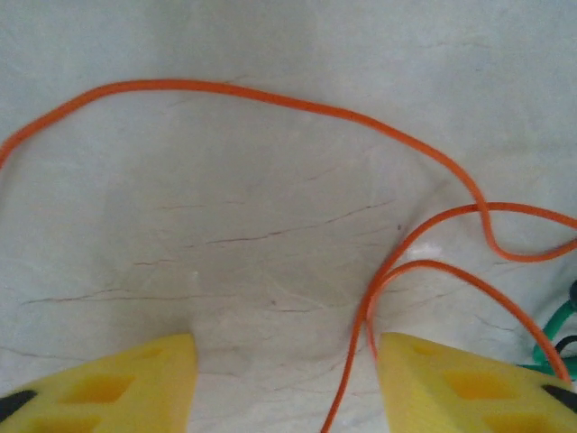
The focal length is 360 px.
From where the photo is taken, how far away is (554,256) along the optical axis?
9.5 cm

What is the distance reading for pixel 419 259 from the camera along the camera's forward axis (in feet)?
0.298

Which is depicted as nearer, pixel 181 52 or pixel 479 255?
pixel 181 52

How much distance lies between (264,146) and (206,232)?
0.92 inches

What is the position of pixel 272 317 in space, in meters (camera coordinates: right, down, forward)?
(-0.003, 0.026, 0.092)

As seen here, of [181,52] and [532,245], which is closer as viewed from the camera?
[181,52]

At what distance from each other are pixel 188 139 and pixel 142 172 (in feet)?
0.039

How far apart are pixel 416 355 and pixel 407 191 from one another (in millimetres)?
36

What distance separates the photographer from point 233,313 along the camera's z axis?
0.090 m

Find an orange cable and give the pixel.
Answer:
(270,96)

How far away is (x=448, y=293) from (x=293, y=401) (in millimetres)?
55

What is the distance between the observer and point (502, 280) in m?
0.097

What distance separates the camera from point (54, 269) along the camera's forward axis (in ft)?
0.260

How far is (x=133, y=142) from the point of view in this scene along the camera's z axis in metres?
0.071

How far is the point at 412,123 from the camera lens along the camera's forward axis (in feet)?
0.250

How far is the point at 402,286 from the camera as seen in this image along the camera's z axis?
9.3cm

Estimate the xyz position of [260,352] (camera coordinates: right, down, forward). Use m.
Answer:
(-0.006, 0.037, 0.096)
